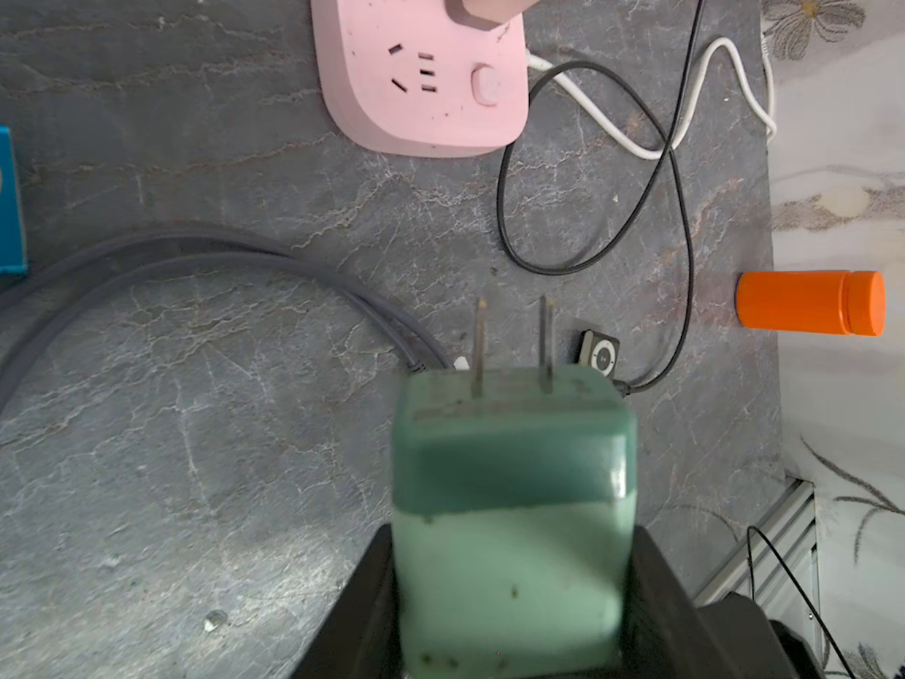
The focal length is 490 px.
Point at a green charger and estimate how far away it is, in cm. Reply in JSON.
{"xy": [511, 449], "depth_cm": 7.2}
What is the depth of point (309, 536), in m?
0.203
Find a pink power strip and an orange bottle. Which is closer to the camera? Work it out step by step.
Pink power strip: pixel (406, 55), depth: about 20.2 cm
Orange bottle: pixel (810, 302), depth: about 43.8 cm
Depths: 20.2 < 43.8
Closer to the camera: pink power strip
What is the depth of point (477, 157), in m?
0.266
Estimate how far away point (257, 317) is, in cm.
19.1
